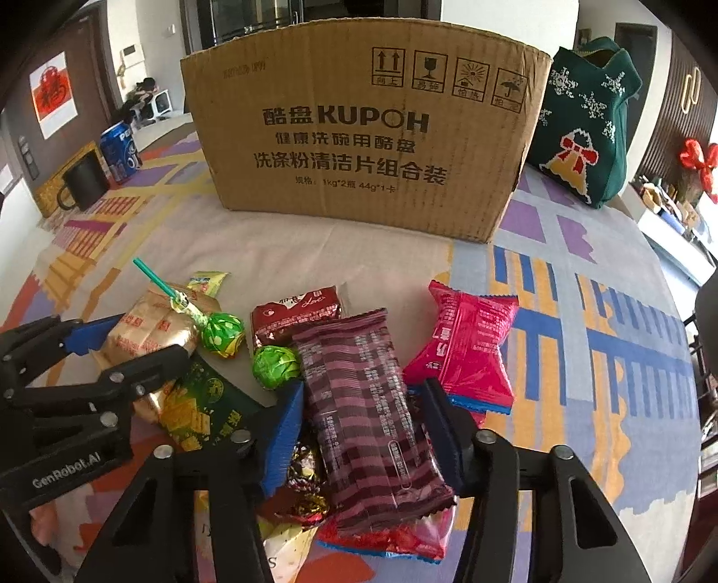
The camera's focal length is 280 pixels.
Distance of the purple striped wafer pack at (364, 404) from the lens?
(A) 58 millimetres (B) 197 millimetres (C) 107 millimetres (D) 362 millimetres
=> C
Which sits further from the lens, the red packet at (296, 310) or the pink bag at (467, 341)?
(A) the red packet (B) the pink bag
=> A
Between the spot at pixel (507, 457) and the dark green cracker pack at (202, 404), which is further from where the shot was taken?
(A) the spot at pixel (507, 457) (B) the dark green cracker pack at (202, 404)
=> B
